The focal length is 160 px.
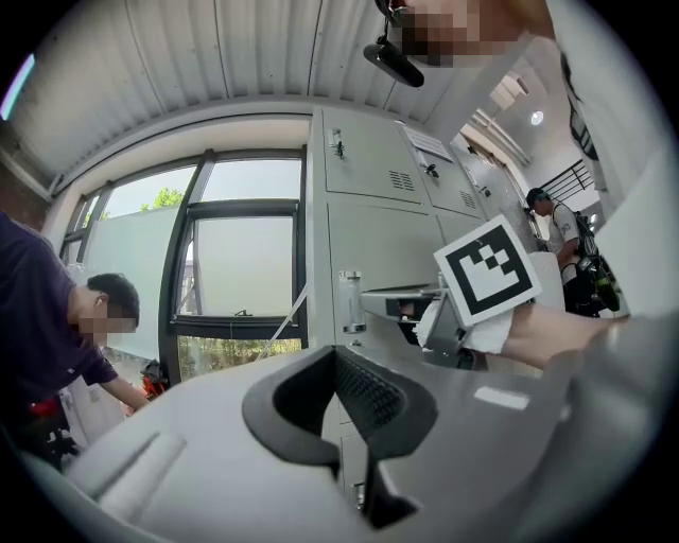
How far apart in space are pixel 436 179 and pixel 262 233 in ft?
3.599

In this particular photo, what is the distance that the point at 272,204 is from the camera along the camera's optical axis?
3.490ft

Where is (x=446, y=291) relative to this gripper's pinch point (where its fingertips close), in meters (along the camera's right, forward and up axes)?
(0.083, 0.010, 0.035)

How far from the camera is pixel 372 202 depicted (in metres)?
0.339

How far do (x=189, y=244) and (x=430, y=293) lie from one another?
141.7 cm

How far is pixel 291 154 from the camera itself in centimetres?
124.7

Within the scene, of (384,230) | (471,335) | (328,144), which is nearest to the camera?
(471,335)

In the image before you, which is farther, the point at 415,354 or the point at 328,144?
the point at 328,144

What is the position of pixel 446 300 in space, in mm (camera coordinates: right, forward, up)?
(91, 119, -26)

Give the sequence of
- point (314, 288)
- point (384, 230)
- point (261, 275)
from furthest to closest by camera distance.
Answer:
point (261, 275), point (384, 230), point (314, 288)

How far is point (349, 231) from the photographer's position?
0.306 meters

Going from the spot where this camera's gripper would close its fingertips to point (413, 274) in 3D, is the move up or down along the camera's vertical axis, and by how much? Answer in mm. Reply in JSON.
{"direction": "up", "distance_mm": 44}

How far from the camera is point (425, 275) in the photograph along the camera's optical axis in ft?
1.046

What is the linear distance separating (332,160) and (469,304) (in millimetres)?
406

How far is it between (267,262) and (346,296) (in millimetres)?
944

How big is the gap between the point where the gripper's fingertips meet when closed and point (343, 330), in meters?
0.152

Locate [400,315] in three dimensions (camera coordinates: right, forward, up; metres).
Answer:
(0.065, 0.158, -0.048)

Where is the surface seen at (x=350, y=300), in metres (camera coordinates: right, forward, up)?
(0.021, 0.270, -0.053)

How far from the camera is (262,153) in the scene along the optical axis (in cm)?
119.1

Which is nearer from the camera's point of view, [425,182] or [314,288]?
[314,288]

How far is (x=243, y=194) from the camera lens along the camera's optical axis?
1.092m

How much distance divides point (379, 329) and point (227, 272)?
3.674 feet

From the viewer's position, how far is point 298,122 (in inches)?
40.17

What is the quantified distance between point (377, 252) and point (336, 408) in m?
0.289

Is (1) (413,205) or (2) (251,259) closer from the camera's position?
(1) (413,205)

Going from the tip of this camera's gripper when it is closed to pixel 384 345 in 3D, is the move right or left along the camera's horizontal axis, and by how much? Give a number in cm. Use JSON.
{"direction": "right", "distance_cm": 7.4}

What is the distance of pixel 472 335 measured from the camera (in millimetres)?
103
